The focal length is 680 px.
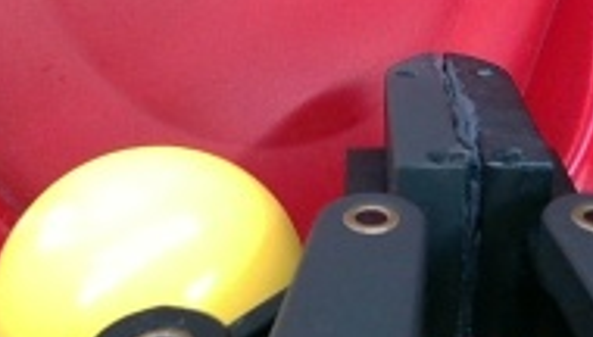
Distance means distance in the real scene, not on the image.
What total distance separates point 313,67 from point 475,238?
50 mm

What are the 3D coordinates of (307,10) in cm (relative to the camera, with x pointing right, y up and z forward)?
(0.2, 3.0, 12.8)

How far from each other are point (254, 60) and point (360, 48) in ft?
0.063

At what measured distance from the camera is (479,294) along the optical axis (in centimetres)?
8.2

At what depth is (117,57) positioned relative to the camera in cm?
12.1

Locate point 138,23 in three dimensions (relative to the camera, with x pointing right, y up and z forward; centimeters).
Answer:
(-2.8, 2.6, 12.2)

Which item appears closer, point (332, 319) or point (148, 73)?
point (332, 319)

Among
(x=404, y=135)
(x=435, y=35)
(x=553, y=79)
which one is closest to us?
(x=404, y=135)

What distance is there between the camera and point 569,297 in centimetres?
6.4

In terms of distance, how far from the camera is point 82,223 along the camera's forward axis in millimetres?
75

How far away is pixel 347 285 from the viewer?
2.50 inches

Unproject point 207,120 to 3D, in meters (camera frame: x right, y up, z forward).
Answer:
(-0.014, 0.008, 0.114)

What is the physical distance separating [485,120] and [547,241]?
0.021m

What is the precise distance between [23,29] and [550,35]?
90 mm

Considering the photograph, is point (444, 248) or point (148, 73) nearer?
point (444, 248)

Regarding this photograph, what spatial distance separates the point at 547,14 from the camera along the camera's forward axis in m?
0.121

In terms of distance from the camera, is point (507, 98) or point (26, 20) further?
point (26, 20)

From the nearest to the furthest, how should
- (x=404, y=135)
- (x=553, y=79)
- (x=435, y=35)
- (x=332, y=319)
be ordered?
(x=332, y=319)
(x=404, y=135)
(x=553, y=79)
(x=435, y=35)

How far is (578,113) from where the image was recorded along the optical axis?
0.309ft

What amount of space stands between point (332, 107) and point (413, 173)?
0.149 feet

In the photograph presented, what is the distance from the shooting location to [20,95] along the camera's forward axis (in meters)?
0.114

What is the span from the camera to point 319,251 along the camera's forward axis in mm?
68
